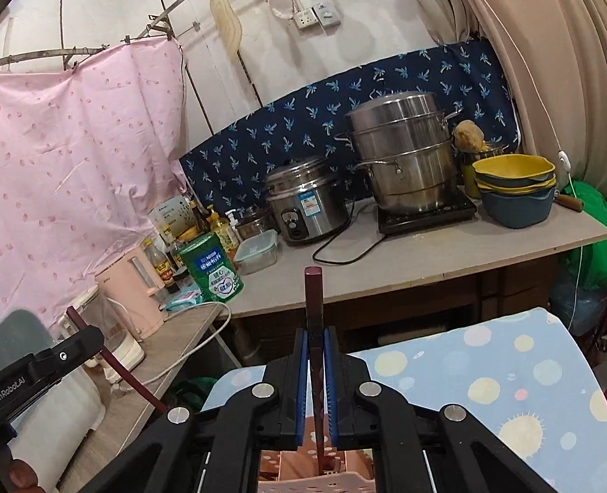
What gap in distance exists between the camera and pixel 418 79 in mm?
810

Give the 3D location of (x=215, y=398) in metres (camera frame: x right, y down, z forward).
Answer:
(-0.184, 0.306, 0.476)

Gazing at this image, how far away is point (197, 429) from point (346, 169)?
1074 mm

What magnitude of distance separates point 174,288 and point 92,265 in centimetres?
33.9

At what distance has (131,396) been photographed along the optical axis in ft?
1.471

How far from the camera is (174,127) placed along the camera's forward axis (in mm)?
1115

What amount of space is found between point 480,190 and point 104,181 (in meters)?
1.218

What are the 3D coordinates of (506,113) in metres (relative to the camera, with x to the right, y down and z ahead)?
(0.695, -0.492, 0.674)

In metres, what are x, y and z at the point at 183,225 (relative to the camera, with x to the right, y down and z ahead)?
(-0.543, -0.101, 1.154)

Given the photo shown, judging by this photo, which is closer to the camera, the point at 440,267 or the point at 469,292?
the point at 440,267

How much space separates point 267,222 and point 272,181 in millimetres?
262

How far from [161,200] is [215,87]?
58.9cm

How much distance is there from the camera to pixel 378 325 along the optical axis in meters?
0.786

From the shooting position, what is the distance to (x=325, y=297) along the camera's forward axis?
594mm

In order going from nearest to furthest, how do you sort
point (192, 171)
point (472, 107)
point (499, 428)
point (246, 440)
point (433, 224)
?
1. point (246, 440)
2. point (499, 428)
3. point (433, 224)
4. point (472, 107)
5. point (192, 171)

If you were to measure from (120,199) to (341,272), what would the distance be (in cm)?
88.1

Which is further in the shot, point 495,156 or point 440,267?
point 495,156

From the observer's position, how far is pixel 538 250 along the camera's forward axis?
0.423m

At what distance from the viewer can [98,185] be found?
0.777 meters

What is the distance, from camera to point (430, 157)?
24.34 inches

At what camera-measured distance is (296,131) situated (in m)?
1.019

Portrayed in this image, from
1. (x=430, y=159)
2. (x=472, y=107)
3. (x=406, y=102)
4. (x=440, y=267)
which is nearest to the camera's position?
(x=440, y=267)

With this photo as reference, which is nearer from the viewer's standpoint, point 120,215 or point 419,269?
point 419,269
